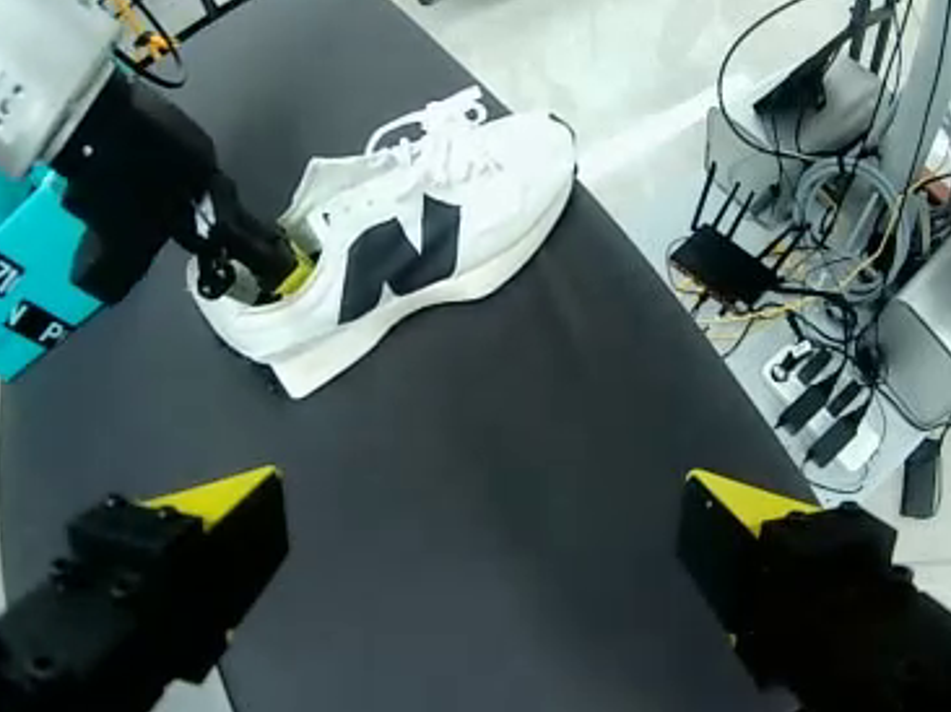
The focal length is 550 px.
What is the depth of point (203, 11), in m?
2.761
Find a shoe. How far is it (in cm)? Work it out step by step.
Location: (414, 224)
Edge pixels: (351, 158), (432, 304)
Span in pixels = √((432 − 351)² + (304 − 158)²) = 167 px
Actual span ≈ 11.5 cm
Depth = focal length × actual span ÷ span in pixels = 550 × 11.5 ÷ 167 = 37.9 cm
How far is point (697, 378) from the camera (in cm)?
31.8
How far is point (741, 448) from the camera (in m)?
0.287
